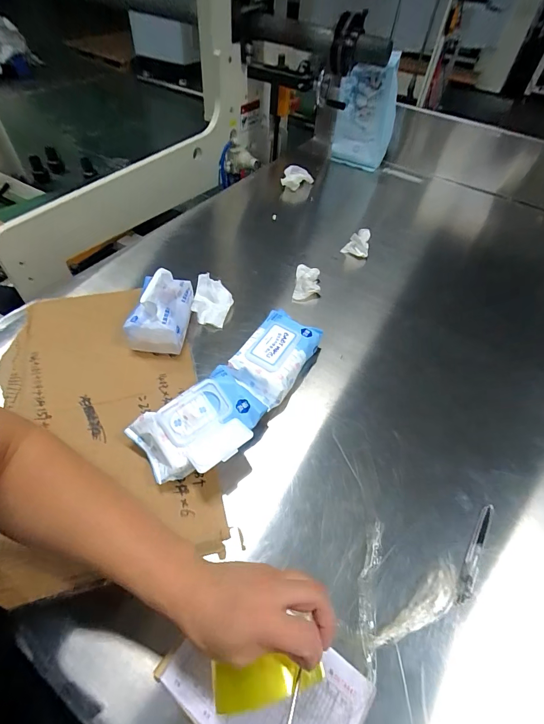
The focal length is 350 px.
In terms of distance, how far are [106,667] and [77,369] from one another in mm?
418

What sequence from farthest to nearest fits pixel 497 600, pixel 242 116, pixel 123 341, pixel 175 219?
pixel 242 116 → pixel 175 219 → pixel 123 341 → pixel 497 600

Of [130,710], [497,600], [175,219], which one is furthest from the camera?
[175,219]

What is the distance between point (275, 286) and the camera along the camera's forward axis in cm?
80.5

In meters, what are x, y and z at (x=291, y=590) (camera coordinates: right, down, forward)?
(0.017, 0.197, 0.301)

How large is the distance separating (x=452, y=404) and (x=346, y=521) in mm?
291

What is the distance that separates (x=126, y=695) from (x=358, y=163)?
1.35 meters

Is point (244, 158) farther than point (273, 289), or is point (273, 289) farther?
point (244, 158)

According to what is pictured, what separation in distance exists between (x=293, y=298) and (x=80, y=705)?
674 mm

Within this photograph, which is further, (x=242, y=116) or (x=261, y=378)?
(x=242, y=116)

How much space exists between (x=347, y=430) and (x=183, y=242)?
631 mm

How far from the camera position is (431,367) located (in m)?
0.65

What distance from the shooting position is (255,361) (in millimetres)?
568

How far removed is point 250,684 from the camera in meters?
0.30

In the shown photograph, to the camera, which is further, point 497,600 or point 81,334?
point 81,334

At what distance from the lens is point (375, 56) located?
2.725ft

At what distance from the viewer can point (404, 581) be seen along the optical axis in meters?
0.45

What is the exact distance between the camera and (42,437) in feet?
1.06

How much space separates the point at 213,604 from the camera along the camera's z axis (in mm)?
291

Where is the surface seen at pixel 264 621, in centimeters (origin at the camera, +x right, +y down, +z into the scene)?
(-0.6, 20.9, 28.1)

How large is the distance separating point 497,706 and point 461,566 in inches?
5.15

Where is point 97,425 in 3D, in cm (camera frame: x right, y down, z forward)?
(-27.0, 9.9, 53.9)

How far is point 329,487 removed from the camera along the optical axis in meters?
0.52
